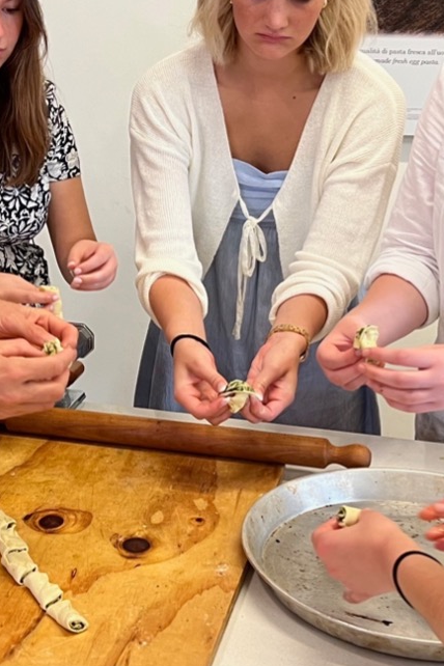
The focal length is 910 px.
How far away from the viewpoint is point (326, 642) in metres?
1.02

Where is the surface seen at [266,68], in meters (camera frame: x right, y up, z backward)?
(0.09, 0.53, -1.81)

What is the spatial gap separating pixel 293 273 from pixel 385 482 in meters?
0.54

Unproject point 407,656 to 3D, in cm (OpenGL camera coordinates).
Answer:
(20, -35, -97)

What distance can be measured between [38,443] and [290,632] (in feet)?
1.86

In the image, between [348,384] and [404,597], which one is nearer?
[404,597]

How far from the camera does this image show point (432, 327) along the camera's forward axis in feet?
9.30

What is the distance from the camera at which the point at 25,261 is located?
2024 millimetres

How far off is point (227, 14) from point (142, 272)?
53cm

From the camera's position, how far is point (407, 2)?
8.22 feet

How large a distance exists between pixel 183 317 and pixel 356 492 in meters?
0.49

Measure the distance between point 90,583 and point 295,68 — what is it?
1.14 metres

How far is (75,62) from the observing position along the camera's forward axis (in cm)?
285

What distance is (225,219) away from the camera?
184 cm

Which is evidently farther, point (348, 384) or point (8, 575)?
point (348, 384)

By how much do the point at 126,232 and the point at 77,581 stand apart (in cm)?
194

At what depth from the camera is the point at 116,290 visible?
300 centimetres

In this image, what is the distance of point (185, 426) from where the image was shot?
4.69 feet

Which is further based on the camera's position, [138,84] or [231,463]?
[138,84]

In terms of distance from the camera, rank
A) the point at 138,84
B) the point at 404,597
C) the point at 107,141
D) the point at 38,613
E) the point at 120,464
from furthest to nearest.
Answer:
the point at 107,141 → the point at 138,84 → the point at 120,464 → the point at 38,613 → the point at 404,597

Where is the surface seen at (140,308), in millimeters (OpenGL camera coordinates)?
(-267, 80, -2998)

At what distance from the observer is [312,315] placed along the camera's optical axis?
65.0 inches

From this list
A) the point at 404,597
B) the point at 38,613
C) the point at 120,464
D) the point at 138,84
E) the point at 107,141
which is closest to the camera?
the point at 404,597
